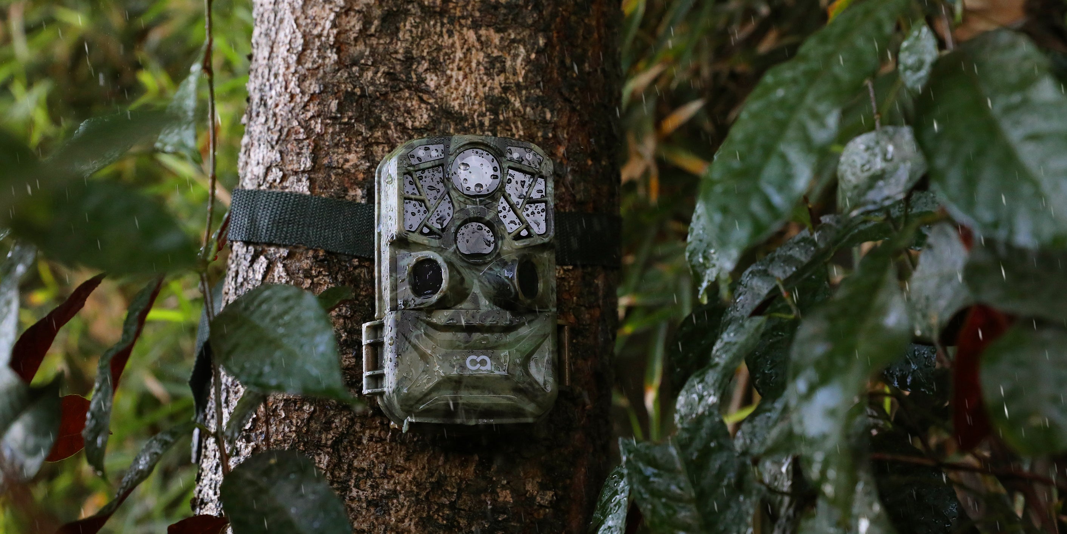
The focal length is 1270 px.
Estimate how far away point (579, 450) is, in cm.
77.1
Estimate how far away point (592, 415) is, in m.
0.790
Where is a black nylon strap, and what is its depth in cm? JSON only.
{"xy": [362, 231], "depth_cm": 74.7}
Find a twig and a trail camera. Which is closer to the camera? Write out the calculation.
Twig: at (215, 381), depth ≈ 61.2 cm
Trail camera: at (463, 283), depth ≈ 70.2 cm
Comparison: 61.2 < 70.2
Answer: twig
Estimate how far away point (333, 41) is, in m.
0.771
